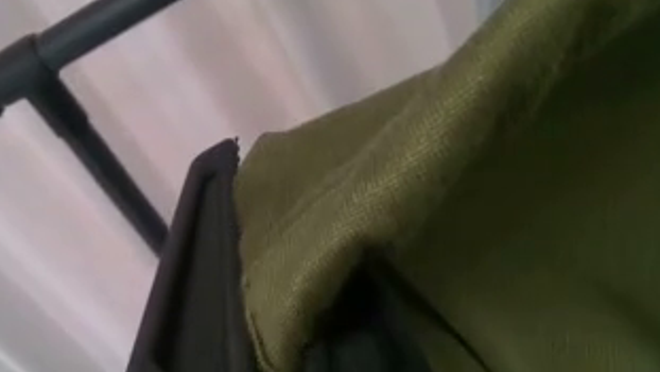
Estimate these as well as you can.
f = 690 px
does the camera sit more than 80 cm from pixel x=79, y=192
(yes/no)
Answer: Yes
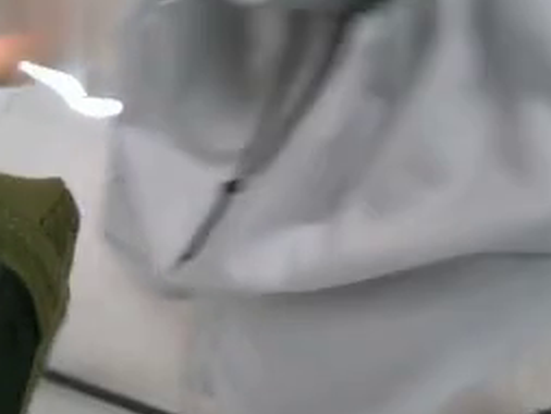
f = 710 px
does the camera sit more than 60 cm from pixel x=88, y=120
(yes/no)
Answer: Yes
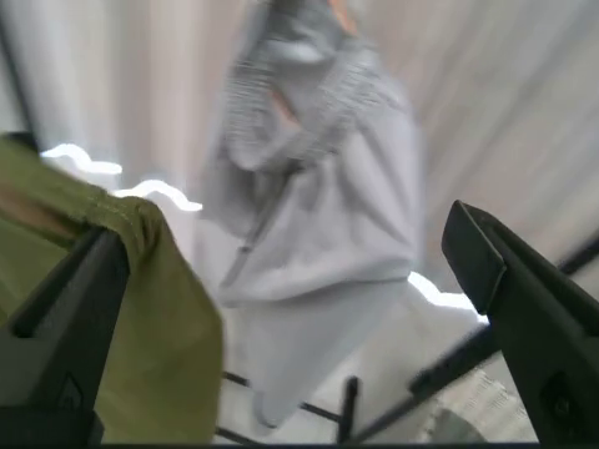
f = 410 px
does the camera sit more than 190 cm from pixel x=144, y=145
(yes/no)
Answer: No
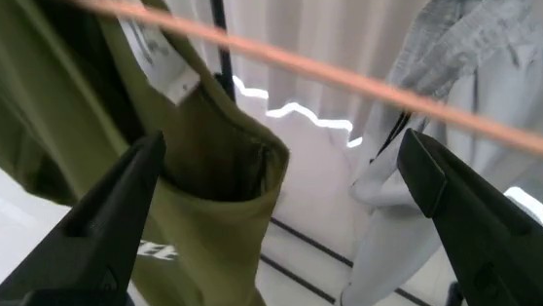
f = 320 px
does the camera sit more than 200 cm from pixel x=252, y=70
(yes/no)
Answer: No
